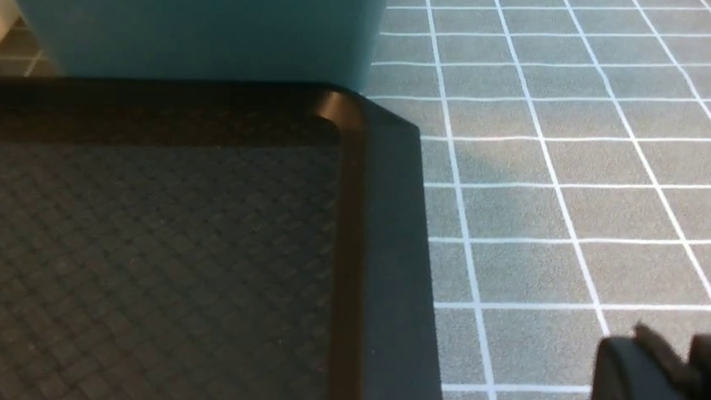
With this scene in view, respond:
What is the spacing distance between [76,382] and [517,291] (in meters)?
0.165

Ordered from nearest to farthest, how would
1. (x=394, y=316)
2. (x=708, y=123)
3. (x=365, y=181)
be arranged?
(x=394, y=316)
(x=365, y=181)
(x=708, y=123)

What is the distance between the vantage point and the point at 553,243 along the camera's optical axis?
1.049ft

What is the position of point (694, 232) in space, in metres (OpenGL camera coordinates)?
(0.147, -0.014, -0.324)

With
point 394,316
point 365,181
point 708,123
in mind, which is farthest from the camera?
point 708,123

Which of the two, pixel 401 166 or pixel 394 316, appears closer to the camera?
pixel 394 316

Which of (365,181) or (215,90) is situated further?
(215,90)

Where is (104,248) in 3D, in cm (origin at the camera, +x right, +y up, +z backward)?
(-10.4, -2.0, -32.3)

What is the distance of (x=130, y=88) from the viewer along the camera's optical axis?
407mm

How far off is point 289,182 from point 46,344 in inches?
4.89

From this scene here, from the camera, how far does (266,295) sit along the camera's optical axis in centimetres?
29.8

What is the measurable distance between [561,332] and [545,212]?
7.0 cm

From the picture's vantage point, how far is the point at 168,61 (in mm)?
405

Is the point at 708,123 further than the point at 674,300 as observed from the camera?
Yes

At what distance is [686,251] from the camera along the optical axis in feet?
1.031

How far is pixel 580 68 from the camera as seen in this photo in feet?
1.431

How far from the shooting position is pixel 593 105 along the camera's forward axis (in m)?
0.404

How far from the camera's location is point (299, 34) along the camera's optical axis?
0.387 meters

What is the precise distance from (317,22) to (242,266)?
138 millimetres

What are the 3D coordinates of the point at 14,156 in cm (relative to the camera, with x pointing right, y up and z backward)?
(-16.5, 2.1, -37.5)

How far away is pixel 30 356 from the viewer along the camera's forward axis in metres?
0.279

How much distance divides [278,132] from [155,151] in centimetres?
6.1

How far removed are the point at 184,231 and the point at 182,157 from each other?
2.21 inches
